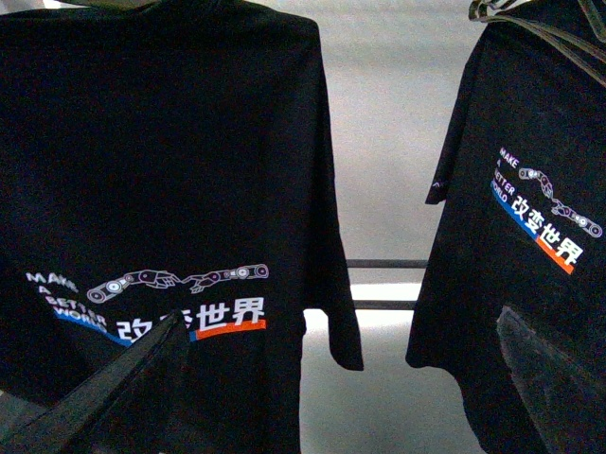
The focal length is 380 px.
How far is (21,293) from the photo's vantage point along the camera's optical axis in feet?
1.221

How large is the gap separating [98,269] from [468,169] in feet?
1.914

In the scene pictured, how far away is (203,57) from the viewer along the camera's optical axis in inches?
10.08

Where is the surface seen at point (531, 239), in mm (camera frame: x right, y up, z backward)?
(332, -12, -544)

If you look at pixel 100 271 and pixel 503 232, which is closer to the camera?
pixel 100 271

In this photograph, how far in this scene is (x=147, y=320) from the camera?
39.5 cm

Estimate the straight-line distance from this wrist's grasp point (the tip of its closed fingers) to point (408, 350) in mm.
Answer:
900

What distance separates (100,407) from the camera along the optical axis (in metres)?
0.066

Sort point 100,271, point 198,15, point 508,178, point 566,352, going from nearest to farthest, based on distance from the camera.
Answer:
point 566,352 → point 198,15 → point 100,271 → point 508,178

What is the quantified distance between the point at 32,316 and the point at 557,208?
632mm

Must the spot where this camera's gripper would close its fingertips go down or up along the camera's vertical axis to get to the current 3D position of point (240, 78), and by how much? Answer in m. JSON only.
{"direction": "up", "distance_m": 0.131}

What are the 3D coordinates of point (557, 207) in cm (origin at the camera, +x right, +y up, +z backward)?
(33.3, 3.2, -49.0)

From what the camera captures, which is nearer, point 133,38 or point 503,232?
point 133,38

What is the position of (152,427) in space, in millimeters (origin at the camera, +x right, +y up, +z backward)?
(-33, -43, -82)

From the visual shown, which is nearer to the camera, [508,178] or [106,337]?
[106,337]

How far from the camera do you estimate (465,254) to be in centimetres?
72.1

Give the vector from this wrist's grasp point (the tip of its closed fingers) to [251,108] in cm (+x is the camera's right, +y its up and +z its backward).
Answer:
(-4.7, 11.5, -18.0)

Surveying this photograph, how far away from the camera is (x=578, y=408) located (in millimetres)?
75

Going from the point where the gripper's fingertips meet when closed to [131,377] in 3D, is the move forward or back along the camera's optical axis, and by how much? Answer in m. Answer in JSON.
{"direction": "back", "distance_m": 0.026}

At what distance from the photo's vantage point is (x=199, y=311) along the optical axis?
414mm

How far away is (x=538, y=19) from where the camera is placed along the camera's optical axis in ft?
1.506

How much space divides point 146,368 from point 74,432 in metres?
0.018

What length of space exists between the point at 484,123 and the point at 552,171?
154mm

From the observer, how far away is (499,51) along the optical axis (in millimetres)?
548

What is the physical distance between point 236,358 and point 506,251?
17.76 inches

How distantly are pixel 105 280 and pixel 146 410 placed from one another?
333 millimetres

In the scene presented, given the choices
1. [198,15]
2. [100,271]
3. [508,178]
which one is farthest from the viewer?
[508,178]
